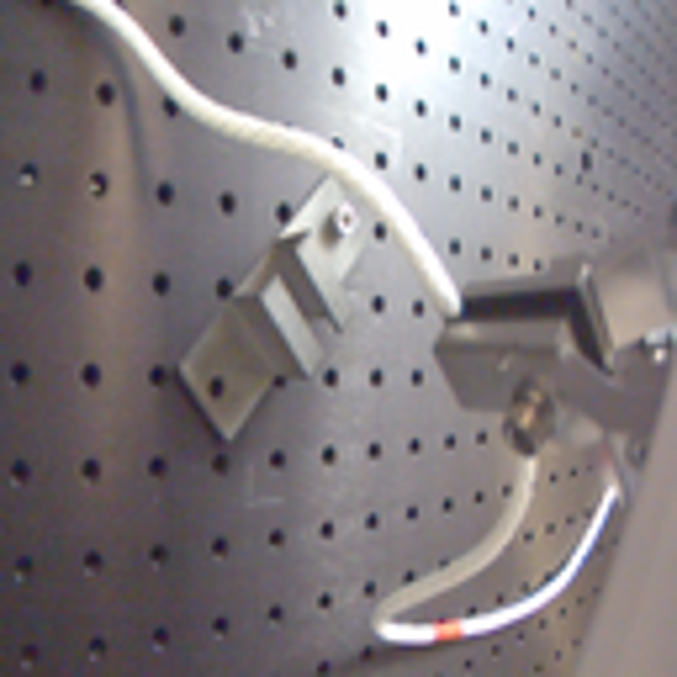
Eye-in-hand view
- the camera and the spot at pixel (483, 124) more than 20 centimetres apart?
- Yes.
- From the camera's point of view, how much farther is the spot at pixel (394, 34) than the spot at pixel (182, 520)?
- 5.4 centimetres.
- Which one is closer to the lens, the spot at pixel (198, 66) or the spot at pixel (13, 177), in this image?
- The spot at pixel (13, 177).
